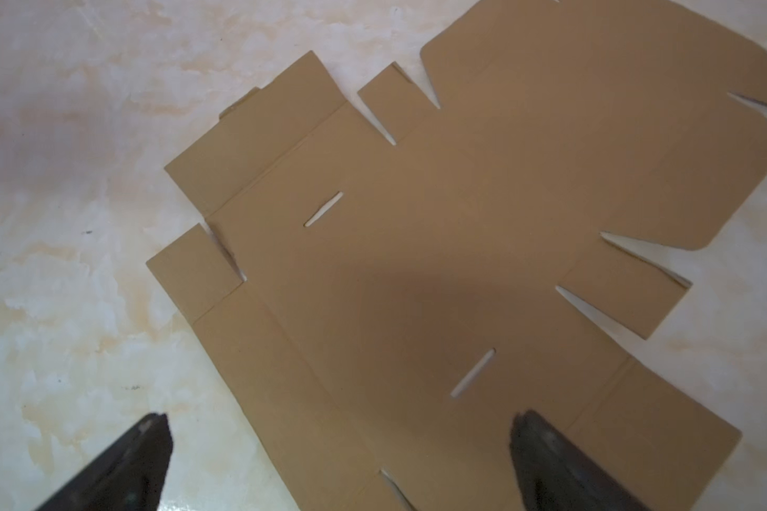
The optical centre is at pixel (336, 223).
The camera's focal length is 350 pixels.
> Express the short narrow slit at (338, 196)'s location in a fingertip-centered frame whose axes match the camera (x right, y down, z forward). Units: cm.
(0.2, -7.6, 18.0)
